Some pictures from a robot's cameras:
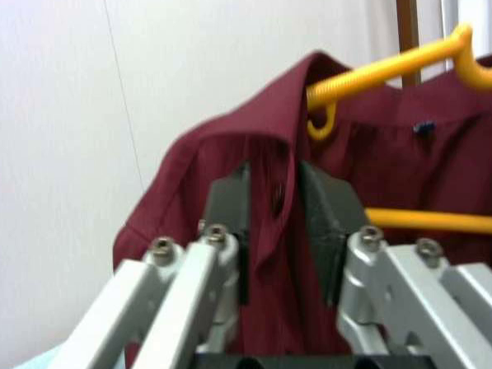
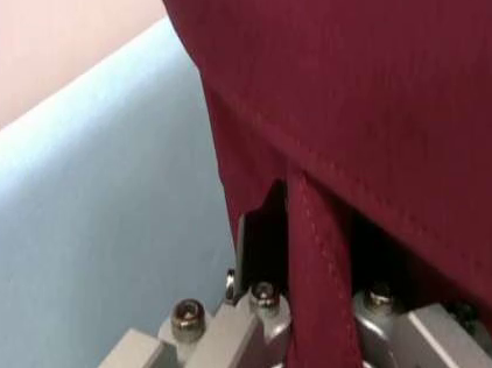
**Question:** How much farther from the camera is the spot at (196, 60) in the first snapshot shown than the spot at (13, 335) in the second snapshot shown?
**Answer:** 118 mm

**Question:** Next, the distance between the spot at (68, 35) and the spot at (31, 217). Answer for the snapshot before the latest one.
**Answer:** approximately 269 mm

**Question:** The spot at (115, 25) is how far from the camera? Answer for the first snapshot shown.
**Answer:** approximately 531 mm

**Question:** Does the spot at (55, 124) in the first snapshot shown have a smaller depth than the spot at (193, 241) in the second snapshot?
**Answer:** yes

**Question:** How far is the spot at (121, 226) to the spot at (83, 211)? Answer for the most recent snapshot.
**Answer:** approximately 62 mm

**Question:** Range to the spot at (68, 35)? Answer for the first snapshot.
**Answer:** approximately 507 mm

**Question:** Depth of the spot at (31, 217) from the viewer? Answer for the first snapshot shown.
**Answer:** approximately 507 mm

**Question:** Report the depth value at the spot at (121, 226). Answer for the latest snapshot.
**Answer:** approximately 580 mm

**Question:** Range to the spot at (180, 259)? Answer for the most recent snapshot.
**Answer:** approximately 676 mm

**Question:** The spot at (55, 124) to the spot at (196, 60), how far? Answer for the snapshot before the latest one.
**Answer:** approximately 293 mm

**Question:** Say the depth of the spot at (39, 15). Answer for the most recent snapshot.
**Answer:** approximately 567 mm

